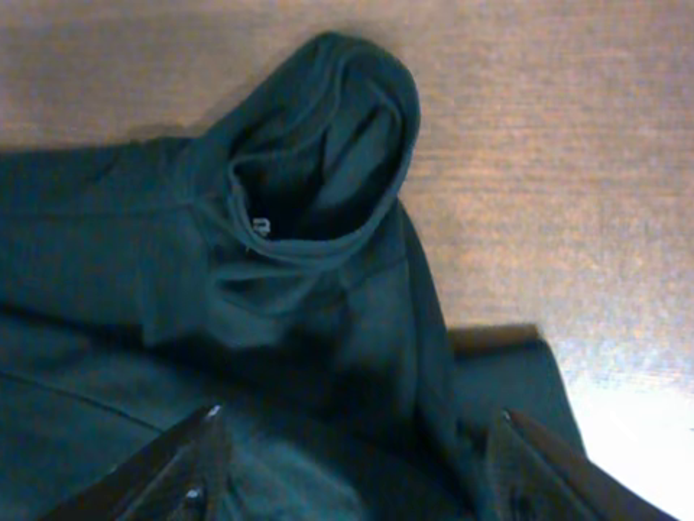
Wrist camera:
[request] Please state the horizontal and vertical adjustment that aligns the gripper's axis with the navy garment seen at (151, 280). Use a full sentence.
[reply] The alignment correction needed for the navy garment seen at (151, 280) in the gripper's own frame is 126 mm left and 58 mm down.
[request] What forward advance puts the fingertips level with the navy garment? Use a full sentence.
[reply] In the gripper's forward direction, the gap from the tips to the navy garment measures 180 mm.
